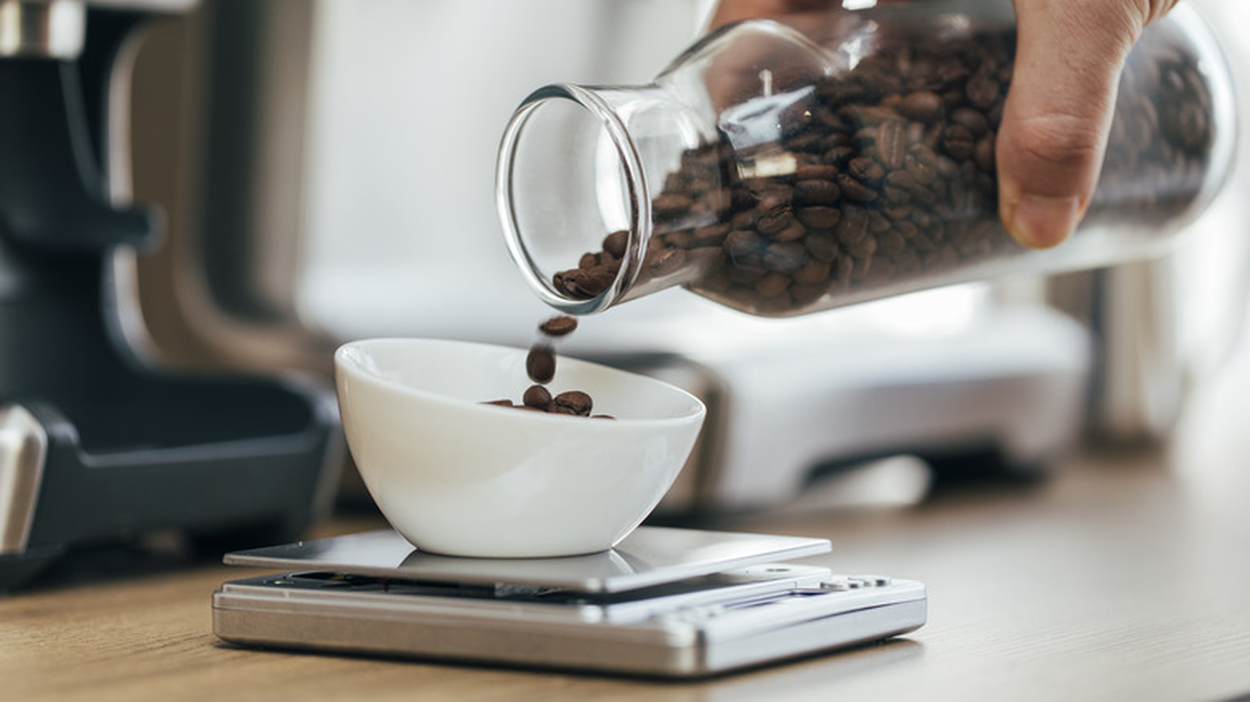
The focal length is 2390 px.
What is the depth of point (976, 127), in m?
0.612
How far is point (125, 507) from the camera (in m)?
0.657
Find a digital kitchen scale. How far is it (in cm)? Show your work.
Location: (564, 603)
Edge pixels: (213, 598), (925, 608)
Span in pixels = sqrt((925 - 213)^2 + (608 - 598)^2) = 712 px
Actual span: about 16.0 cm
Distance = focal length * actual span / span in pixels = 2390 * 16.0 / 712 = 53.7 cm
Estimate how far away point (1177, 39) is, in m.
0.678
